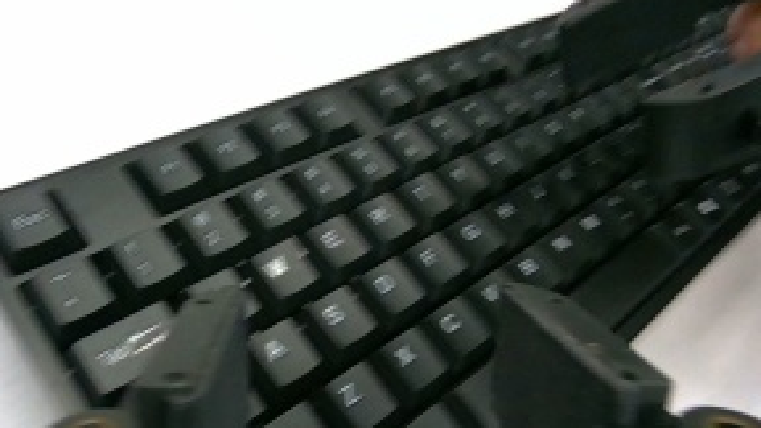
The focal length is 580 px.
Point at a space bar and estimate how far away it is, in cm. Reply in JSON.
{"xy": [632, 273], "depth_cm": 19.2}
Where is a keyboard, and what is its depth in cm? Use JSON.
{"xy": [434, 180], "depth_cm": 18.5}
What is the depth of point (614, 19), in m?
0.17
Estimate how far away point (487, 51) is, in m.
0.23
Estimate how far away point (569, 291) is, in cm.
18.4
